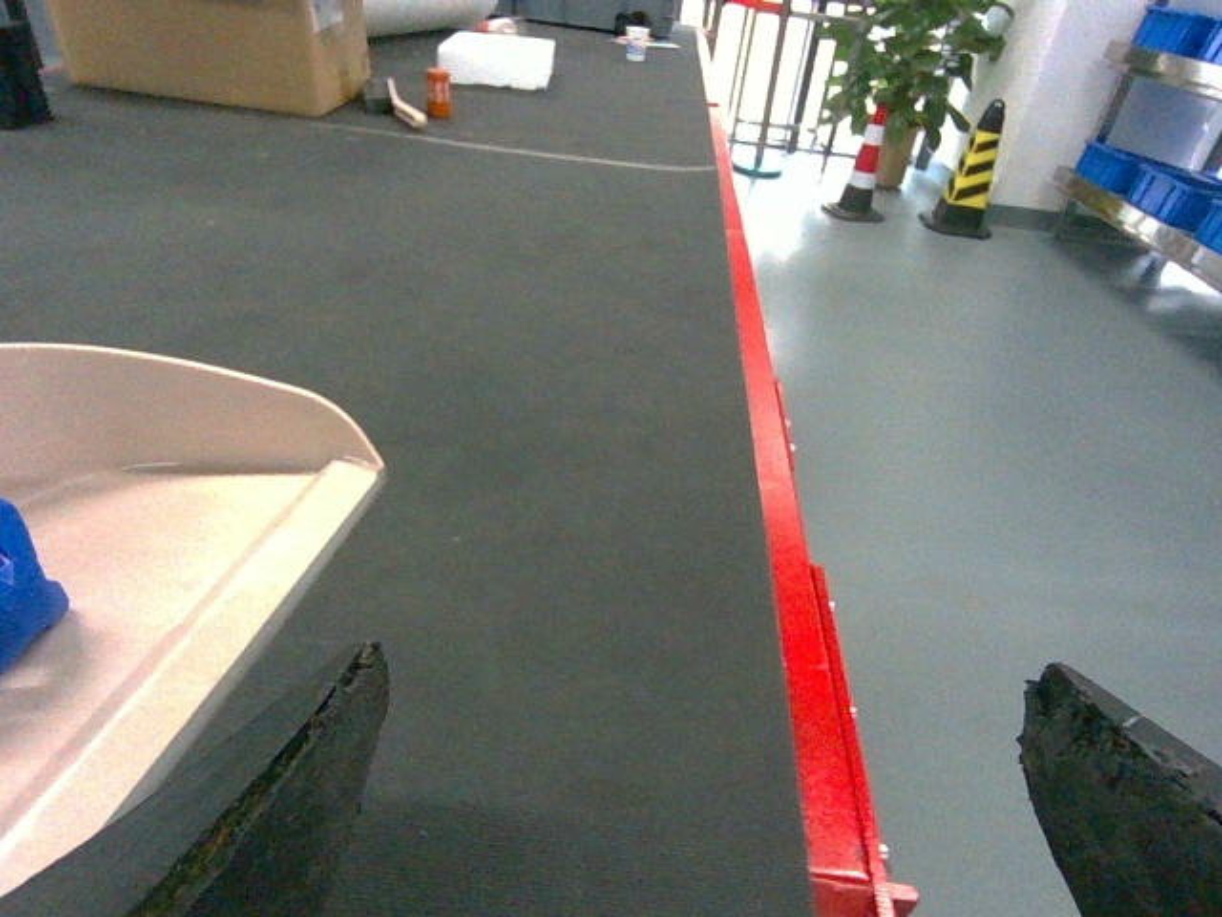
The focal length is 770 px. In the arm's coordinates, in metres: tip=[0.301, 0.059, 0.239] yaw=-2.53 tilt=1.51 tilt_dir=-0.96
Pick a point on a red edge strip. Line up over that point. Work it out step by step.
Red edge strip: at (846, 864)
Going straight down, the gripper lands: below the picture
Gap right in the picture ≈ 0.120 m
Gap up in the picture ≈ 0.131 m
Picture right, in the arm's axes = (cos(yaw), sin(yaw)) = (cos(-2.53), sin(-2.53)) = (-0.819, -0.574)
Picture up, in the arm's axes = (-sin(yaw), cos(yaw)) = (0.574, -0.819)
Move = gap right * picture right + gap up * picture up = 0.120 * (-0.819, -0.574) + 0.131 * (0.574, -0.819) = (-0.023, -0.176) m
Target = tip + move = (0.301, 0.059) + (-0.023, -0.176) = (0.278, -0.117) m
Length of the move = sqrt((-0.023)^2 + (-0.176)^2) = 0.177 m
Already lined up (within 0.02 m)? 0.177 >= 0.02, so no
